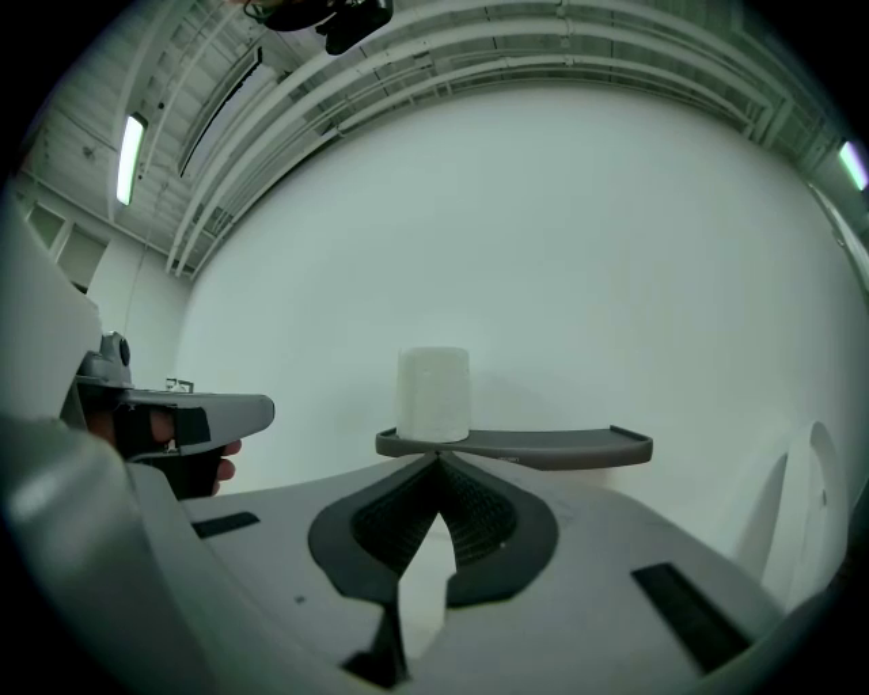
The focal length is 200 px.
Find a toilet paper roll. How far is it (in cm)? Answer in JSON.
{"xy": [432, 394], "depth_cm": 21.5}
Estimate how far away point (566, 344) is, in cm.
27.0
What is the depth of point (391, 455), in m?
0.21
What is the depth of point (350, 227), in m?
0.51
